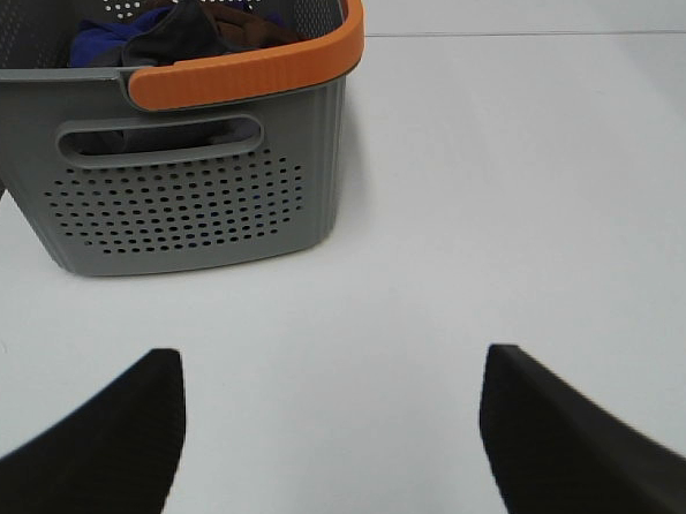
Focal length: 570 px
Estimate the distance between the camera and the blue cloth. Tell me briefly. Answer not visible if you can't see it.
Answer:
Estimated at 20.7 inches.
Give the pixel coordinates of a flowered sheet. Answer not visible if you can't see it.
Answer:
not visible
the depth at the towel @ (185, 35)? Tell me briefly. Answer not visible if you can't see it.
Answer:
Estimated at 20.0 inches.
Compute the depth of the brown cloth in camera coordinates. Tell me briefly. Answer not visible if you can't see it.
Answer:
Close to 21.5 inches.
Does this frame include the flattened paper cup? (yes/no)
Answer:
No
